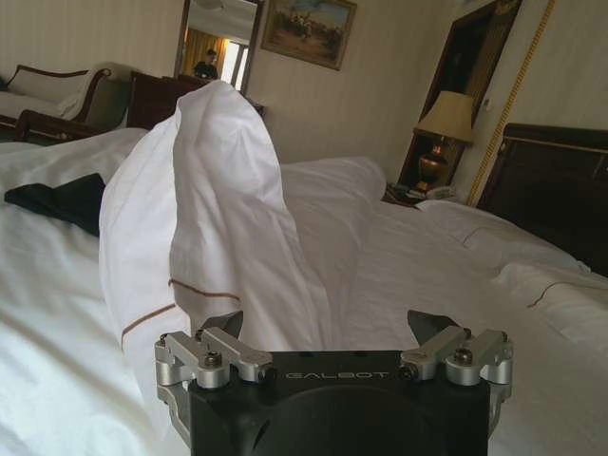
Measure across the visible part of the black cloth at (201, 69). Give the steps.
Physical size ≈ 21.6 cm
Edge pixels: (194, 68), (216, 71)
Apparent size = √((216 - 194)² + (71 - 68)²) = 22 px
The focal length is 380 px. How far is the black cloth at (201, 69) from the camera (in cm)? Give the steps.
Depth = focal length × physical size / apparent size = 380 × 21.6 / 22 = 373.1 cm
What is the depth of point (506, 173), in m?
2.14
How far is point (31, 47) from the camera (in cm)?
346.3
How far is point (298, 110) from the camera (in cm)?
377.2
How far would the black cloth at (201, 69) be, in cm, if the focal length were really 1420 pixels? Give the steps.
Depth = focal length × physical size / apparent size = 1420 × 21.6 / 22 = 1394.2 cm
